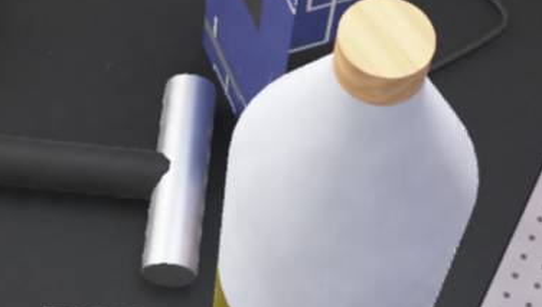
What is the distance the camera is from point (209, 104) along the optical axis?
2.549ft

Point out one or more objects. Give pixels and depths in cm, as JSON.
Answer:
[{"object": "bottle", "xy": [333, 251], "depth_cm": 49.1}]

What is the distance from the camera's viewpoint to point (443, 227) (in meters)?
0.50

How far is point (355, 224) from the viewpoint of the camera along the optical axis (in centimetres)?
48.4

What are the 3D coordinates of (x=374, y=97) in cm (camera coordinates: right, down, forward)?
(3.2, -1.7, 45.3)

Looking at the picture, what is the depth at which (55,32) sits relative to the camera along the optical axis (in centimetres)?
81.8

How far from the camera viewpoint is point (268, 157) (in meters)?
0.49

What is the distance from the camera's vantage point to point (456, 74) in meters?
0.82

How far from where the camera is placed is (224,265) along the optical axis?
0.56 m

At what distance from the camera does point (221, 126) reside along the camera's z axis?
0.80 m
